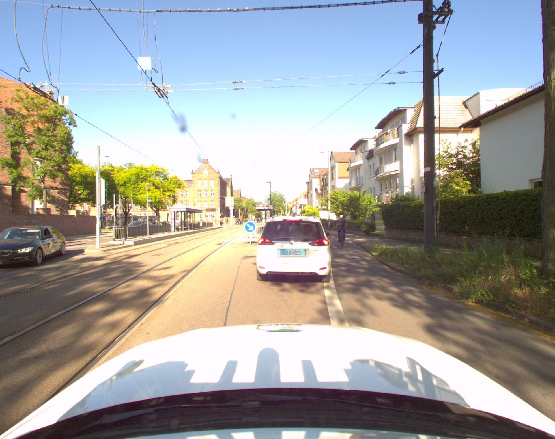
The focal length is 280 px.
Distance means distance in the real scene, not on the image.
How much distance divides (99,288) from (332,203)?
101ft

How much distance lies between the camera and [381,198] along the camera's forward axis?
27666mm

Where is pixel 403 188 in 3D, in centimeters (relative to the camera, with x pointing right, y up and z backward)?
(1124, 270, -2504)

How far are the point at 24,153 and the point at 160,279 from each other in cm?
4010

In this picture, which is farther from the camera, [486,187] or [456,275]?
[486,187]

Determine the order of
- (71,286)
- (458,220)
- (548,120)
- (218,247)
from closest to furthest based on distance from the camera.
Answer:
(548,120) < (71,286) < (458,220) < (218,247)

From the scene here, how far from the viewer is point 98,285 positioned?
6746mm

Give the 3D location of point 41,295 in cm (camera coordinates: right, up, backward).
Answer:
(-512, -161, -605)

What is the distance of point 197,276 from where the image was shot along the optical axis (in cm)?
776

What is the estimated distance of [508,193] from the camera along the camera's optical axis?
9.65 metres

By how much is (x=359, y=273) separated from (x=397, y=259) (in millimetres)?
2568

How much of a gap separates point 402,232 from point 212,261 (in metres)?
11.9

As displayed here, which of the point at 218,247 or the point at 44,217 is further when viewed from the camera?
the point at 44,217

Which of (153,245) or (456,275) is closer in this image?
(456,275)

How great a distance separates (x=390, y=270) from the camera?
28.1ft

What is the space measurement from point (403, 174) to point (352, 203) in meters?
5.54

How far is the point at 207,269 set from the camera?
28.6 ft

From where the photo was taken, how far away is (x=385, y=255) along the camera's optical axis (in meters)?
10.6

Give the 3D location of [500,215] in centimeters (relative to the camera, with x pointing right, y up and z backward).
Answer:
(763, 14, -965)

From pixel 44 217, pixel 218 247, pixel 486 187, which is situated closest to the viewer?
pixel 218 247

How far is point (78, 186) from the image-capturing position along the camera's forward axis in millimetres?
61169

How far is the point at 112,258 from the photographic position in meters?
11.9

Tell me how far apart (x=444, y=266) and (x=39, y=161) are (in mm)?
41209
